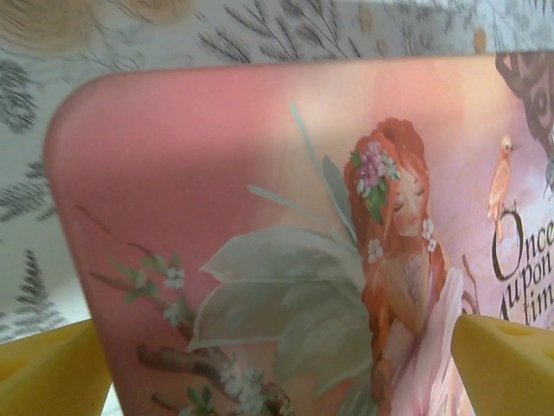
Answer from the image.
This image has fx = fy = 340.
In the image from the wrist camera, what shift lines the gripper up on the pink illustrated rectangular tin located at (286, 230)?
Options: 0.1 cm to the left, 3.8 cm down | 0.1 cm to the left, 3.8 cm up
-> 0.1 cm to the left, 3.8 cm up
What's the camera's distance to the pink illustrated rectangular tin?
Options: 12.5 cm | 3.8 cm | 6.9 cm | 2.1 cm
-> 6.9 cm
